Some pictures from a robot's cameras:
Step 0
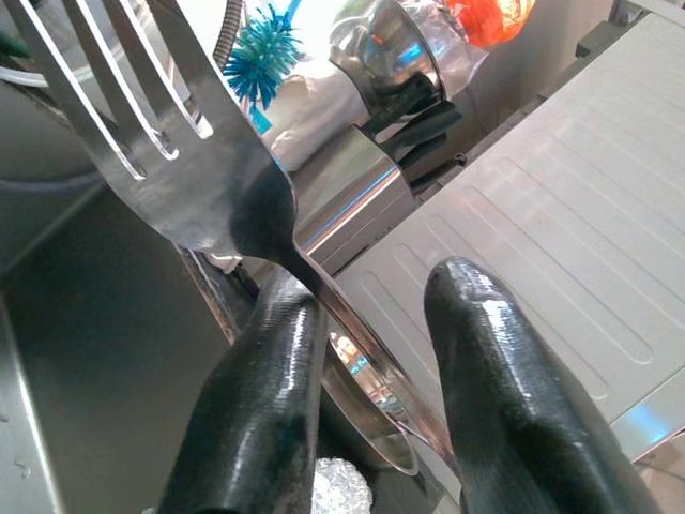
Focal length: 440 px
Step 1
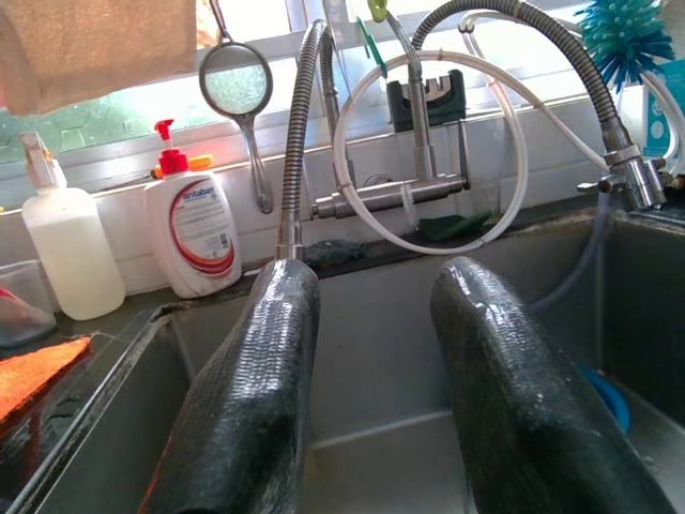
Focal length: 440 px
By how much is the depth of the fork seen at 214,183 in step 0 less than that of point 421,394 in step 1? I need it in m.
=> 0.439 m.
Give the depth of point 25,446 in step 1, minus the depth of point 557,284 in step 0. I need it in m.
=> -0.259 m.
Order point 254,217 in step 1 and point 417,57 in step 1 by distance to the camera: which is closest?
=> Point 417,57 in step 1.
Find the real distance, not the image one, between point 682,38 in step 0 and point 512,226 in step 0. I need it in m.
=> ~0.366 m.
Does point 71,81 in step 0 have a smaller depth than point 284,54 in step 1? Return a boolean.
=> True
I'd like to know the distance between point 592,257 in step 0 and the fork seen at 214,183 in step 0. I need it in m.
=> ~0.551 m.
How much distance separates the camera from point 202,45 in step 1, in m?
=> ~0.481 m.
